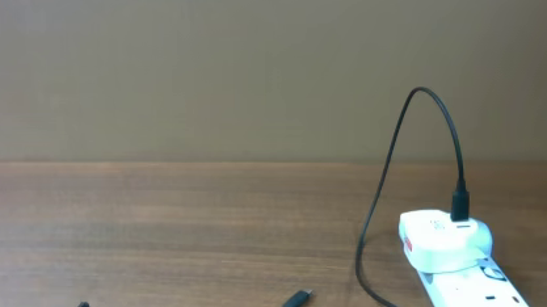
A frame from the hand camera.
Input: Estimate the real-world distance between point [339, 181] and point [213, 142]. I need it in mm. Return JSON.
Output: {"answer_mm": 208}
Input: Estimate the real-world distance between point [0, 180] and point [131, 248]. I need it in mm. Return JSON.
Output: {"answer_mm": 330}
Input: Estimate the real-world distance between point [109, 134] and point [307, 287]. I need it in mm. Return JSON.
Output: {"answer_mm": 444}
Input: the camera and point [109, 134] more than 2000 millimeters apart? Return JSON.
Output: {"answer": false}
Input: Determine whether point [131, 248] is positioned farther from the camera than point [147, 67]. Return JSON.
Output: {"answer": false}
